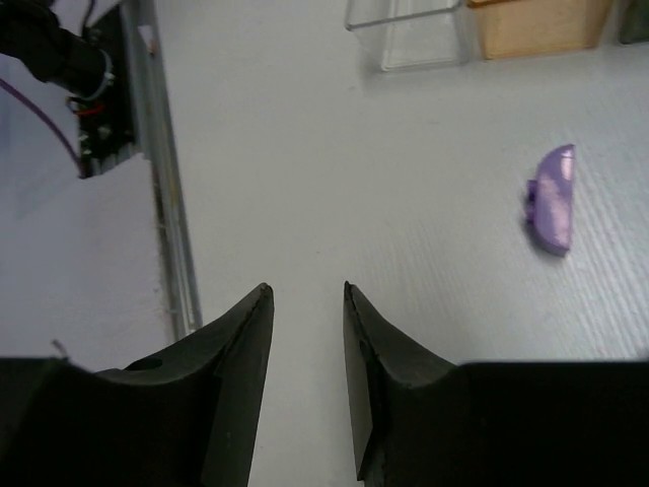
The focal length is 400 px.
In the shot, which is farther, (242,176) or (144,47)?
(144,47)

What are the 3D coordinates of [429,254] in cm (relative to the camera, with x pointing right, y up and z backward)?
(7.6, -0.3, -29.1)

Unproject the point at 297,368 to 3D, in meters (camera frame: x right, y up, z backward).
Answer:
(-0.022, -0.097, -0.325)

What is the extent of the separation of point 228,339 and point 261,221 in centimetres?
27.8

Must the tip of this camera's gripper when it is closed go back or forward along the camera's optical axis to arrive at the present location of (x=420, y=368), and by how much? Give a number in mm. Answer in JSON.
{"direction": "back", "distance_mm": 75}

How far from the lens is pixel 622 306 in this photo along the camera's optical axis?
235 mm

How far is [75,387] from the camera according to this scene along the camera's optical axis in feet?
0.126

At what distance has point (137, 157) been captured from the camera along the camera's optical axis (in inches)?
17.82

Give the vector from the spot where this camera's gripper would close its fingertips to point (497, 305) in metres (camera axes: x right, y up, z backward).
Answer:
(0.122, -0.021, -0.116)

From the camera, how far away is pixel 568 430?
0.030 m

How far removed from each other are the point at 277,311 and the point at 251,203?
0.105m

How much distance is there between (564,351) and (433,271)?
95 millimetres

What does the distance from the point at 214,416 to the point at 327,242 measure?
0.259m

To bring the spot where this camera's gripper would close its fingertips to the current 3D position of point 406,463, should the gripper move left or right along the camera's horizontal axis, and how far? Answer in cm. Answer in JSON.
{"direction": "right", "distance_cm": 1.8}

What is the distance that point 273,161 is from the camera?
1.208ft

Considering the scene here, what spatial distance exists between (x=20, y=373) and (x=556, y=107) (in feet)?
1.037

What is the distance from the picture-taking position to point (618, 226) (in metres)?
0.241

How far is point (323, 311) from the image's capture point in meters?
0.321

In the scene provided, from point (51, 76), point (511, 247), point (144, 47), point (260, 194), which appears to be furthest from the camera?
point (144, 47)

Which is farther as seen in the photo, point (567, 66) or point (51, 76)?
point (51, 76)

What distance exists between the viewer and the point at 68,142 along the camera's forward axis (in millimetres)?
522

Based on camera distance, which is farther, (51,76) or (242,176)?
(51,76)

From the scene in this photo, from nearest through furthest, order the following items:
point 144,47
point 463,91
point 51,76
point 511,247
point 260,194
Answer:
1. point 511,247
2. point 463,91
3. point 260,194
4. point 51,76
5. point 144,47

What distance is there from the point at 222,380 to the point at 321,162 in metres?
0.284

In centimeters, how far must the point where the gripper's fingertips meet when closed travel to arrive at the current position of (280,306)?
19.7

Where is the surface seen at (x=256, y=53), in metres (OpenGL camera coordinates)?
(-0.070, 0.199, -0.400)

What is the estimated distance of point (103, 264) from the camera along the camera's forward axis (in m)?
0.449
